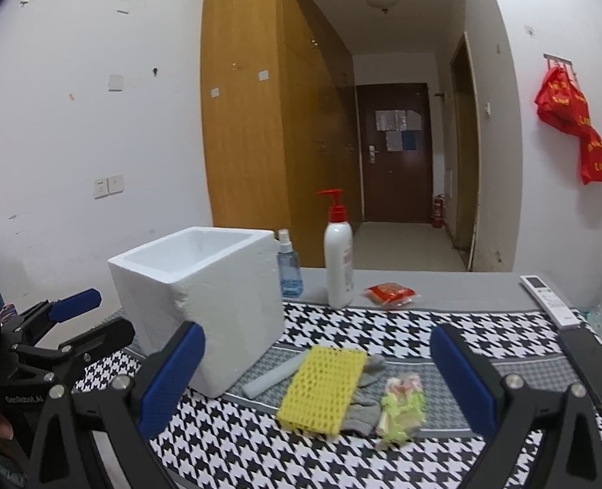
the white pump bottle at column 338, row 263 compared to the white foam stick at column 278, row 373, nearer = white foam stick
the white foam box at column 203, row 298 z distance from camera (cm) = 25.7
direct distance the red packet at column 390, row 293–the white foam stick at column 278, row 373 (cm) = 23.4
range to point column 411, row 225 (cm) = 359.6
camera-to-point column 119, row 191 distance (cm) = 109.1
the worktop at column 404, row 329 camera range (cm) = 37.2
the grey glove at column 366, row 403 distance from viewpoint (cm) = 24.1
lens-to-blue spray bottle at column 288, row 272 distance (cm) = 50.7
